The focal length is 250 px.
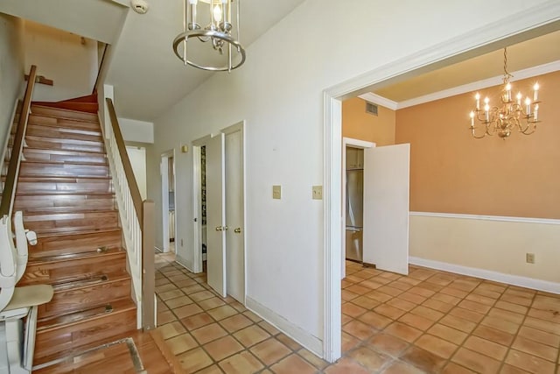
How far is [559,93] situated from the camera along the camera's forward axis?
3.24 metres

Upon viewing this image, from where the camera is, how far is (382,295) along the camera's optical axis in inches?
126

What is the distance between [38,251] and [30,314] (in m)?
0.90

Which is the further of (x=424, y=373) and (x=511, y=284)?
(x=511, y=284)

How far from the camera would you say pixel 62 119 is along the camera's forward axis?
3.69 m

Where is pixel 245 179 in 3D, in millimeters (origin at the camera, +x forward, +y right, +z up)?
(2918, -399, 81)

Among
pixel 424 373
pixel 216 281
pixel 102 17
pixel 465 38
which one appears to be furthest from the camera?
pixel 216 281

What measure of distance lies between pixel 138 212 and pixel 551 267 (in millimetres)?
4885

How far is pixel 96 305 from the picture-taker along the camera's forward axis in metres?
2.22

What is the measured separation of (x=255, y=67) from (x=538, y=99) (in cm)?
379

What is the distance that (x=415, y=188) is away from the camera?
4582 millimetres

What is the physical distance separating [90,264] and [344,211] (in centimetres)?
342

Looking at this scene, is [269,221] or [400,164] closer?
[269,221]

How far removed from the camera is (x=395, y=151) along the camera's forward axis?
393 centimetres

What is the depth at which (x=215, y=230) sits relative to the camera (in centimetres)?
334

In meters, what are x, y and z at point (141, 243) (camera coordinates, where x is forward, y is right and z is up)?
(2.30, -1.26, -0.52)

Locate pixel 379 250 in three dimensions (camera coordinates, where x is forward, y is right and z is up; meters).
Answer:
(4.14, 1.62, -1.03)

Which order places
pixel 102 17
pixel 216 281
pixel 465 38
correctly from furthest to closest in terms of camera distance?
pixel 216 281 → pixel 102 17 → pixel 465 38

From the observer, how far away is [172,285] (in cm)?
356

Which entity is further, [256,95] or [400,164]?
[400,164]

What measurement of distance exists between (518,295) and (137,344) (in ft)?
13.9

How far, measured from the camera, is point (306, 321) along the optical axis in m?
2.20

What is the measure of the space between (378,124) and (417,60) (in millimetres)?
3145
